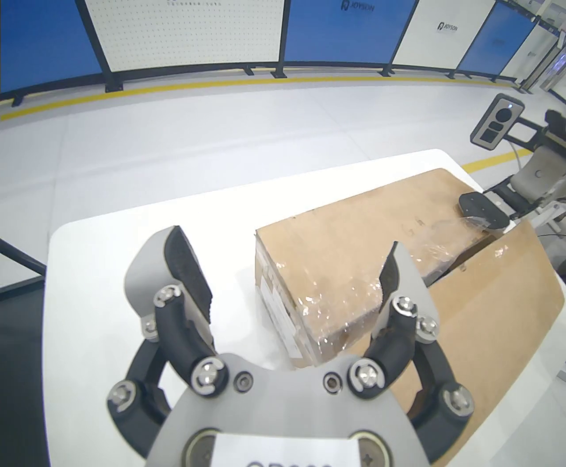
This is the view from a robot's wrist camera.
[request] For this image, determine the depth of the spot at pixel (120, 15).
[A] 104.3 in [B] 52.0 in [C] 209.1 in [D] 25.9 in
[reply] B
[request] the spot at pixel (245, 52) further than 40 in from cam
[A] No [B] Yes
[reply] B
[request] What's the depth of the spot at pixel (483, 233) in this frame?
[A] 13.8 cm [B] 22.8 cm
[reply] B
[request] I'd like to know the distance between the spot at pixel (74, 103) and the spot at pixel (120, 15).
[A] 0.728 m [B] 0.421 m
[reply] A
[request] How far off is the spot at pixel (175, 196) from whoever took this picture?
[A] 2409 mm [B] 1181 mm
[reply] B
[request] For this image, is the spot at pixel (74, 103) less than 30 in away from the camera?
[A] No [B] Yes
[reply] A
